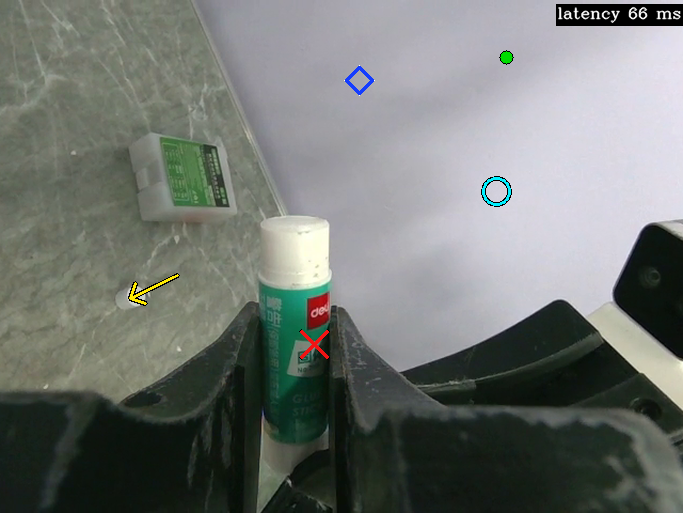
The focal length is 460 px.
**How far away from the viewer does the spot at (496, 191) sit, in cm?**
59.3 cm.

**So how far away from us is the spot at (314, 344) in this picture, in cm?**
12.0 cm.

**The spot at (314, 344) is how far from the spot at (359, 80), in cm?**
56.4 cm.

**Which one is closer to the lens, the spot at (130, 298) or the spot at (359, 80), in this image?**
The spot at (130, 298).

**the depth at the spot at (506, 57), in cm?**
53.7 cm.

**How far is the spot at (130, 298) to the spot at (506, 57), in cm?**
48.6 cm.

